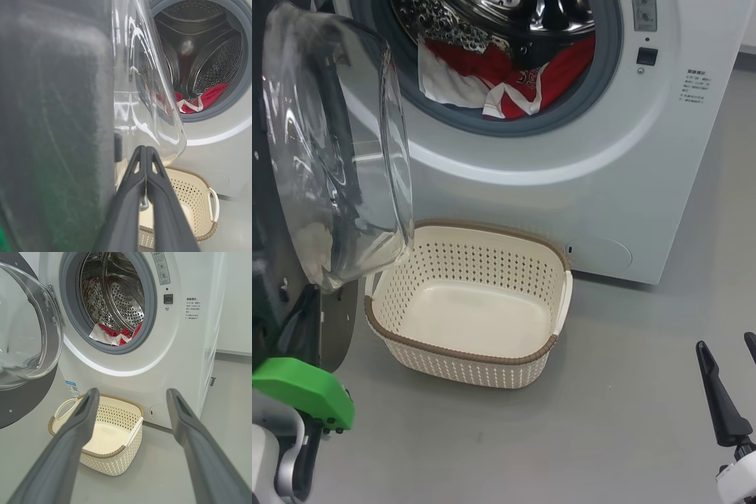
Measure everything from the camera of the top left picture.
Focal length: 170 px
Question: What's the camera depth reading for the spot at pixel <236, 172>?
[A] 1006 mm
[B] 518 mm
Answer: [B]

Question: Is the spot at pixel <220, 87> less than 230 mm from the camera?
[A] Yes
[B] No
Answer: [B]

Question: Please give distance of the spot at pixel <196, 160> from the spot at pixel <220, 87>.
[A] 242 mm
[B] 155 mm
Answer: [A]

